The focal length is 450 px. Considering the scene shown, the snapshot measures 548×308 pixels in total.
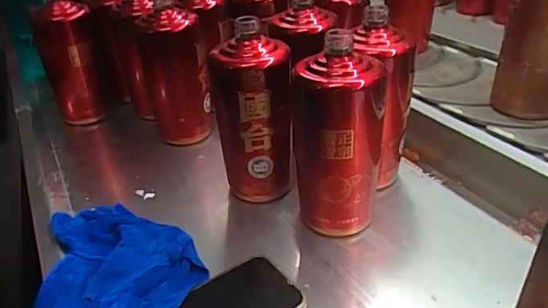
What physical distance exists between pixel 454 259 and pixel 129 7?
1.721ft

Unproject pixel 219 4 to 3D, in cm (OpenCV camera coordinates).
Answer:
(-7.6, -20.9, 63.4)

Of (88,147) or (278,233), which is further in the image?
(88,147)

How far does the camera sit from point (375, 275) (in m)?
0.415

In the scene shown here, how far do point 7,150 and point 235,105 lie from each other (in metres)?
1.642

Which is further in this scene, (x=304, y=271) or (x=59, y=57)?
(x=59, y=57)

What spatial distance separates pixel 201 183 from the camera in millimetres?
550

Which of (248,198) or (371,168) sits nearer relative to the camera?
(371,168)

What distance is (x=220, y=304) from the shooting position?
38.7 centimetres

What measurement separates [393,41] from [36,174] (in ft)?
1.488

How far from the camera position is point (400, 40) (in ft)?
1.422

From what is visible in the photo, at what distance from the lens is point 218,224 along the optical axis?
0.498 metres

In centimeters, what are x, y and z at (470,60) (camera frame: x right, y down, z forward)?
(30.6, -14.6, 70.4)

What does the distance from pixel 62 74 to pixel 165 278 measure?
40.7cm

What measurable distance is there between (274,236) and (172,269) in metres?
0.109

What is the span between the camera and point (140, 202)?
54.4cm

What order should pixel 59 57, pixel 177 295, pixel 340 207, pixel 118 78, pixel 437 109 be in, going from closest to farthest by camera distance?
pixel 177 295, pixel 340 207, pixel 437 109, pixel 59 57, pixel 118 78

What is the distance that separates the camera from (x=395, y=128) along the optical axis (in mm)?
474

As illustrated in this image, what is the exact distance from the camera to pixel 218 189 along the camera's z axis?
1.760ft

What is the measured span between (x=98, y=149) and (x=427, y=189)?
17.90 inches

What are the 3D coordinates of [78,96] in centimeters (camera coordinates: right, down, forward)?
(-29.4, -8.7, 67.8)

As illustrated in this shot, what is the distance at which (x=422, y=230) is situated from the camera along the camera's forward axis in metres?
0.458

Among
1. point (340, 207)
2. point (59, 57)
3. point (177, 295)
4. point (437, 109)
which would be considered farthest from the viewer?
point (59, 57)
